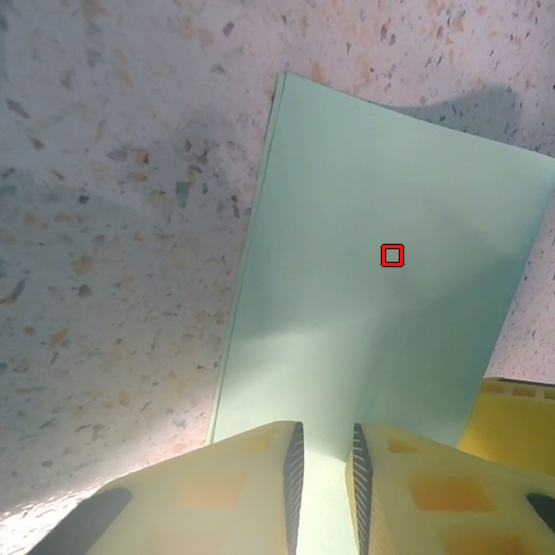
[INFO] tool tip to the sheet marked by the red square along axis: 36 mm
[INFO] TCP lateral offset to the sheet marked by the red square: right 16 mm
